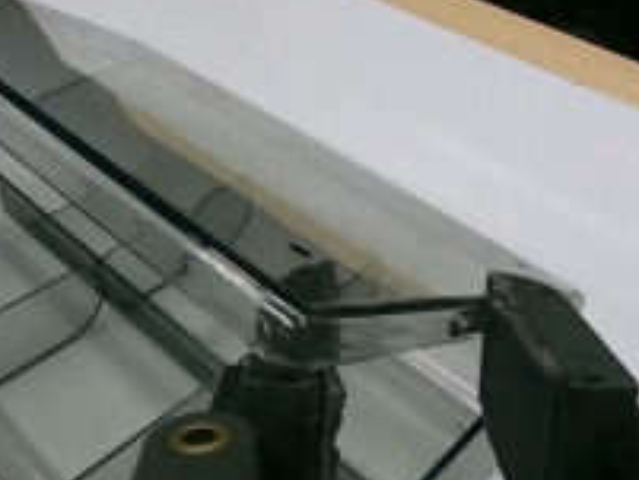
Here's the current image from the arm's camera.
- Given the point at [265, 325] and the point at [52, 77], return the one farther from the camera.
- The point at [52, 77].
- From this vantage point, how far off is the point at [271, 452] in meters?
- About 0.075 metres.
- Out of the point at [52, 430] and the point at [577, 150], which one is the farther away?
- The point at [577, 150].
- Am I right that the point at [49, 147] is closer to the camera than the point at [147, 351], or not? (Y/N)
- Y.
